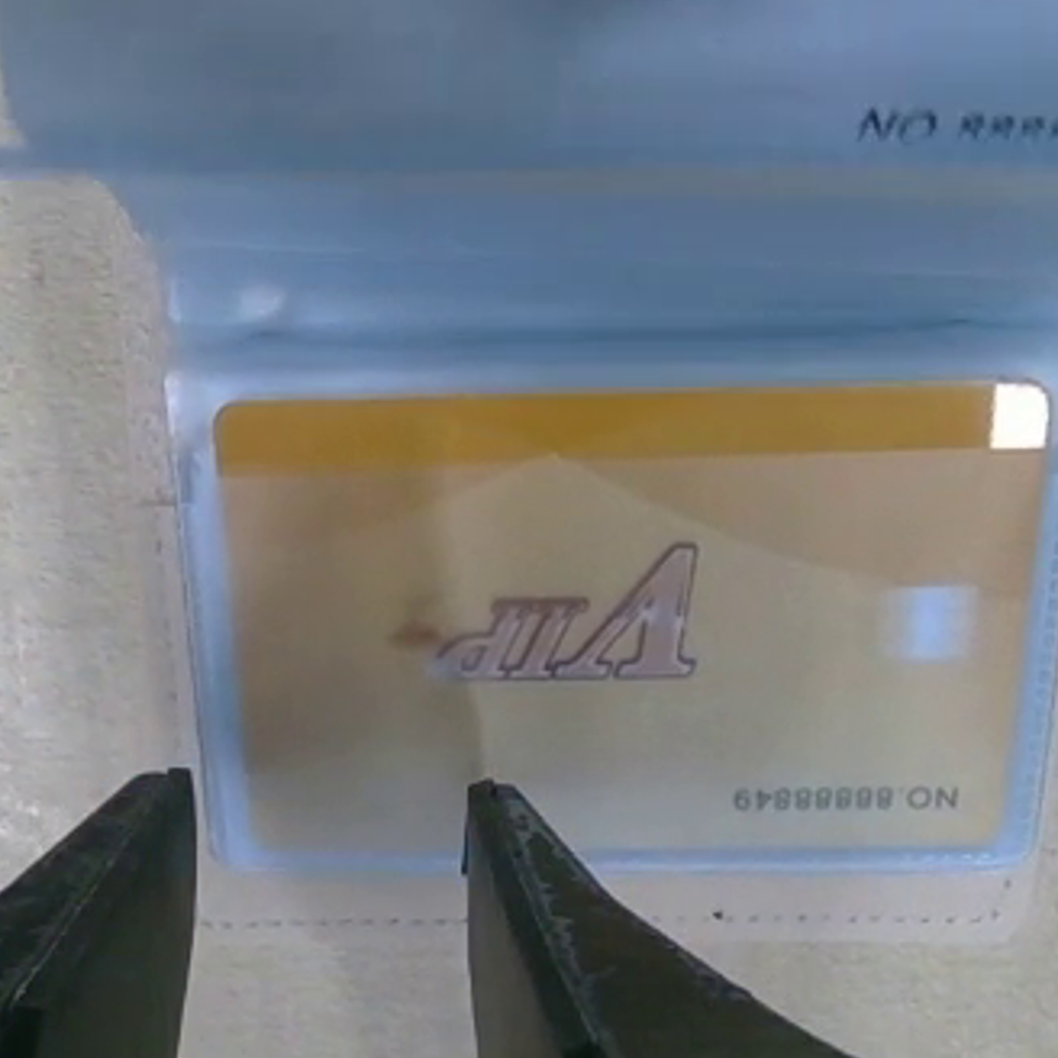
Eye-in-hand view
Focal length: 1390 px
gripper opening for the orange-gold credit card at <656, 601>: 53 mm
real length of the orange-gold credit card at <656, 601>: 88 mm
depth of the orange-gold credit card at <656, 601>: 149 mm
